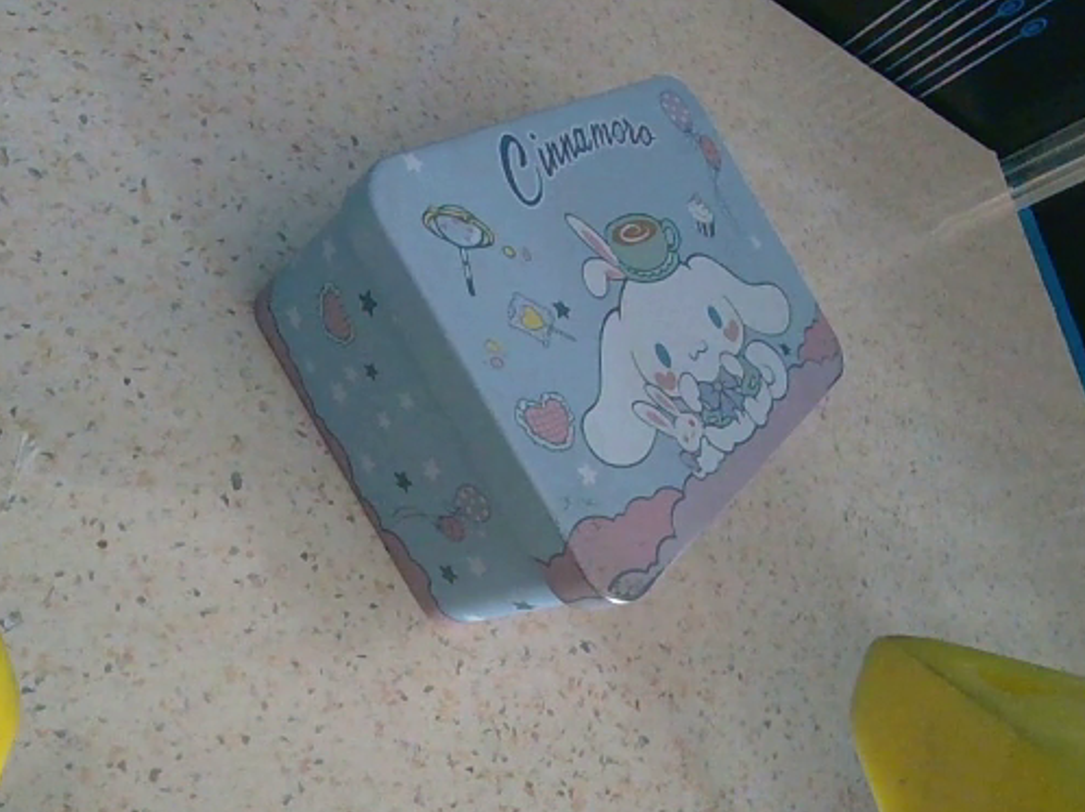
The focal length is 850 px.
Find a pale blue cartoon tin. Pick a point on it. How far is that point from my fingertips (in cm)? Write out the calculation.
Where the fingertips would meet: pixel (431, 678), depth: about 9.3 cm
Pale blue cartoon tin: pixel (561, 347), depth: about 22.8 cm
Ahead = object depth - fingertip depth = 22.8 - 9.3 = 13.5 cm
Right of the fingertips: about 3.6 cm
Down from the fingertips: about -3.9 cm
Distance = sqrt(ahead^2 + right^2 + down^2) = sqrt(13.5^2 + 3.6^2 + (-3.9)^2) = 14.5 cm
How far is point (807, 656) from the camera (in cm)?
35.8
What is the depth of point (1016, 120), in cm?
75.1
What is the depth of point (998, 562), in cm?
48.9
